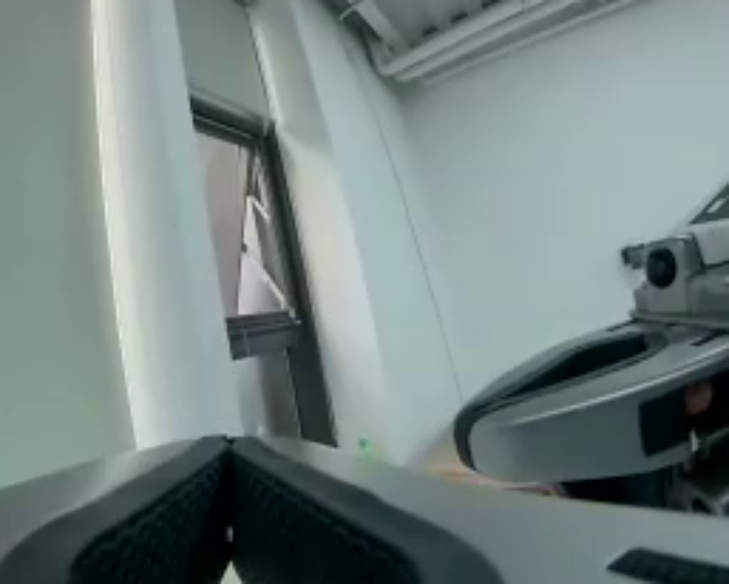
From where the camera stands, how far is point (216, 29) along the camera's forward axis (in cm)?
135.1

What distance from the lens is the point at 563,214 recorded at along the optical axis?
2.539 meters

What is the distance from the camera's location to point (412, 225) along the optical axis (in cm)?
211.4

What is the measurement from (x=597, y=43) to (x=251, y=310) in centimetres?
259.3

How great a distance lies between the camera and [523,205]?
8.532 ft

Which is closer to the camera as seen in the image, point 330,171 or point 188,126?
point 188,126

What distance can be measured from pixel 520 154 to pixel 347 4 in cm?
133.9

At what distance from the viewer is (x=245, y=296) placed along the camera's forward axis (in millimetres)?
1518

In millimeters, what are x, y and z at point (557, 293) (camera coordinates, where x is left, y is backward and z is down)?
(-1127, -2575, 22)

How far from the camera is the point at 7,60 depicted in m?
0.602

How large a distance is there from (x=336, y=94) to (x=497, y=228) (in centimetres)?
138.3

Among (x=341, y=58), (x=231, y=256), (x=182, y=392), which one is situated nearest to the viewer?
(x=182, y=392)

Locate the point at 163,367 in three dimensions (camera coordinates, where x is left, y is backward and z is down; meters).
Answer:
(0.367, -0.737, 0.150)

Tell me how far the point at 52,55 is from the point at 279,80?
97.0 centimetres

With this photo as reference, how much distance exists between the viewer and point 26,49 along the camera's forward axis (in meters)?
0.646

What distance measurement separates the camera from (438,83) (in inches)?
106.22

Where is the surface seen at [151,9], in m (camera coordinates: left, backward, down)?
(0.471, -0.796, -0.681)

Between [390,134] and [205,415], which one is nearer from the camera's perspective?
[205,415]

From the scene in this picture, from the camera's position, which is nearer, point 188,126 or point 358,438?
point 188,126

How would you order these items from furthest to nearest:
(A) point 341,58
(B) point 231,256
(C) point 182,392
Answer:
(A) point 341,58
(B) point 231,256
(C) point 182,392

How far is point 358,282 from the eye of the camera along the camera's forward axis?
148.2 cm

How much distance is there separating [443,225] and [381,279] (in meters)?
1.256

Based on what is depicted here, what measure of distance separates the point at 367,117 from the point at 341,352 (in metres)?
1.130
